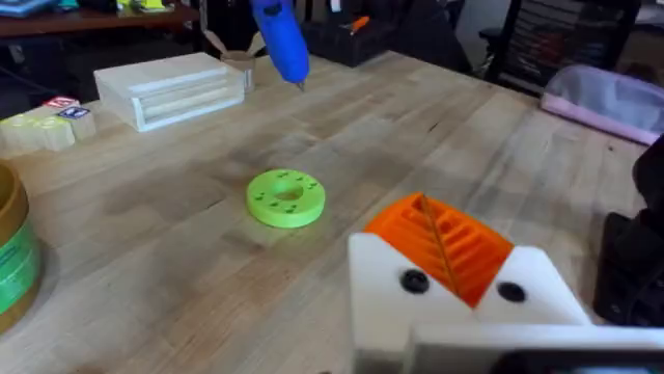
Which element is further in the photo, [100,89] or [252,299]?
[100,89]

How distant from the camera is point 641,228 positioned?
379 millimetres

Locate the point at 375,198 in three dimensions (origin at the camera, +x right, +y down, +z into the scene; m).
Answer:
(0.058, 0.010, 0.481)

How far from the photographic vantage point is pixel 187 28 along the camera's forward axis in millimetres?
3131

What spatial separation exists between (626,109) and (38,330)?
0.924m

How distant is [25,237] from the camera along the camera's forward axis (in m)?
0.276

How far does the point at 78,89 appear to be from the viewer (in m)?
1.425

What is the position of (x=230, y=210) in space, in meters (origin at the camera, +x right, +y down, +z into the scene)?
(-0.111, 0.022, 0.428)

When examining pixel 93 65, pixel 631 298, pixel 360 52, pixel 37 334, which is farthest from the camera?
pixel 93 65

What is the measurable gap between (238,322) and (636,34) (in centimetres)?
194.6

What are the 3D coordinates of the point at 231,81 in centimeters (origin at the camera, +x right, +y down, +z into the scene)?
(-16.3, -18.4, 63.5)

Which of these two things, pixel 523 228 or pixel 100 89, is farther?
pixel 100 89

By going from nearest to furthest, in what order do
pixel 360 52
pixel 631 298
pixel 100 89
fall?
pixel 631 298, pixel 100 89, pixel 360 52

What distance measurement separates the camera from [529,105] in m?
0.819

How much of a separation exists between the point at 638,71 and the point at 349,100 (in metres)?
1.568

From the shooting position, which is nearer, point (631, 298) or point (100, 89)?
point (631, 298)

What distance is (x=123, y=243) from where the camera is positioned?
37.0 cm

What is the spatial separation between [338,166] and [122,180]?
27.2 cm

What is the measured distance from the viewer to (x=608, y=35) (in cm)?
146.8

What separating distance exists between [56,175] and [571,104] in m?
0.875

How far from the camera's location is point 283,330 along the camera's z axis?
31.7 cm

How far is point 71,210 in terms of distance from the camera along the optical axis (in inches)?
15.66

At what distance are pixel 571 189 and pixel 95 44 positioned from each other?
3266mm
